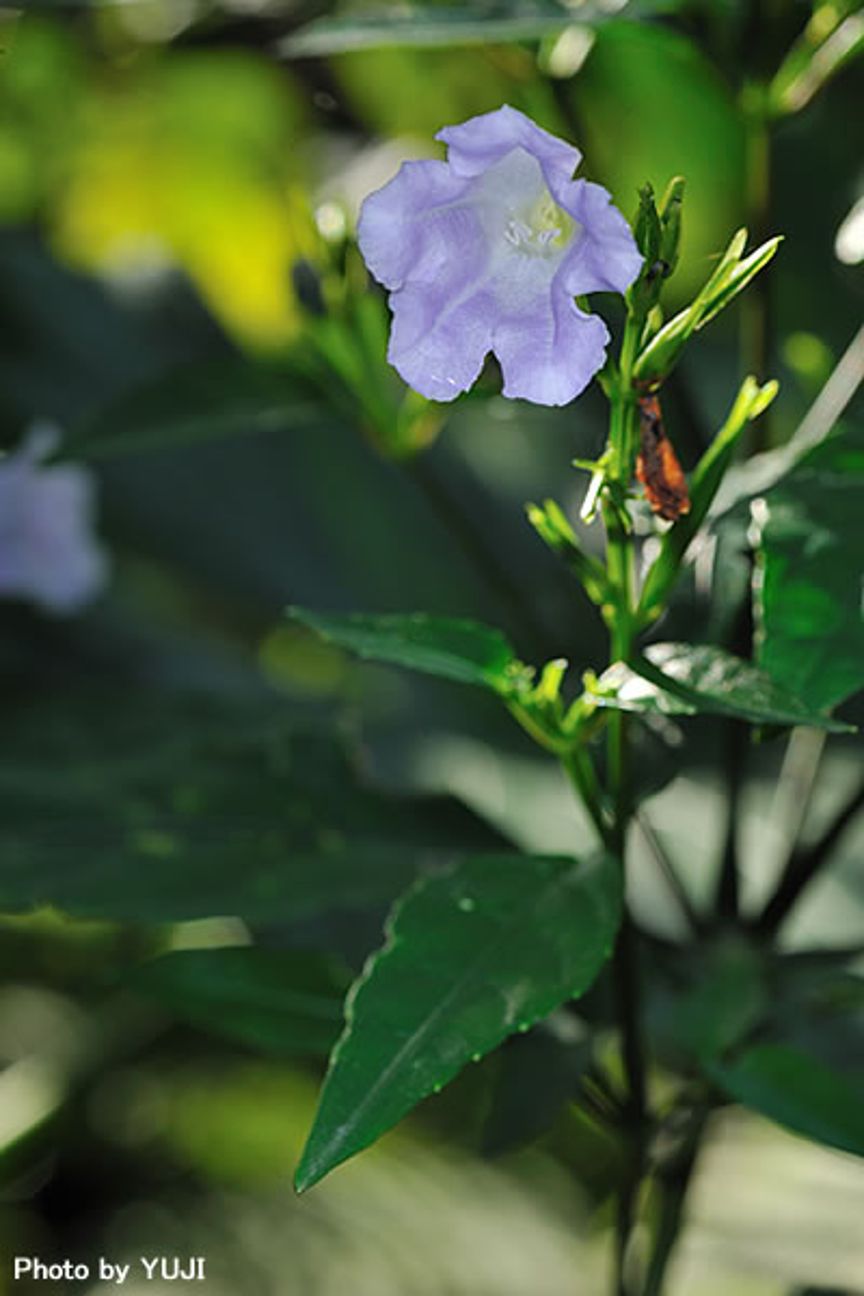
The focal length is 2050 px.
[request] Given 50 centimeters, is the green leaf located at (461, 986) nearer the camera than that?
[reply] yes
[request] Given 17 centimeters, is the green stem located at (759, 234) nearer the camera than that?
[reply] no
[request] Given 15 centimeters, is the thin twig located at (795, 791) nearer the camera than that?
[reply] no
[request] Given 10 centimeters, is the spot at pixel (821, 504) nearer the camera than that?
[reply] no
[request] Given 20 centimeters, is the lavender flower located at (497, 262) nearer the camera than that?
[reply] no
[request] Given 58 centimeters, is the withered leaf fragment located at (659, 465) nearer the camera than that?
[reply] yes
